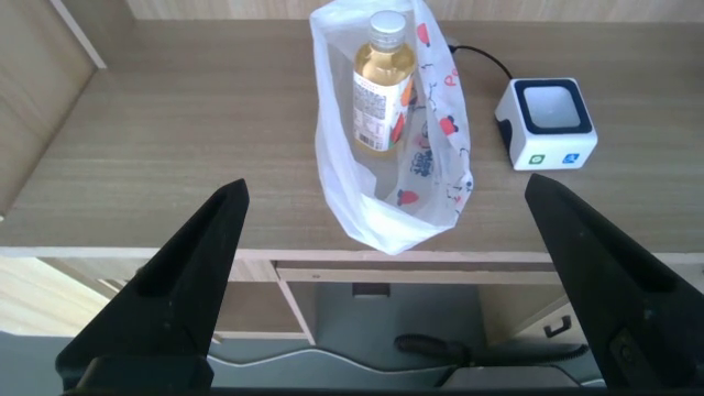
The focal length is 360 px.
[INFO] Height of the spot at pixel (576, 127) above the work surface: 0.058 m
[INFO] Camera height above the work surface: 0.386 m
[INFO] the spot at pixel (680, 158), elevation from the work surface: 0.000 m
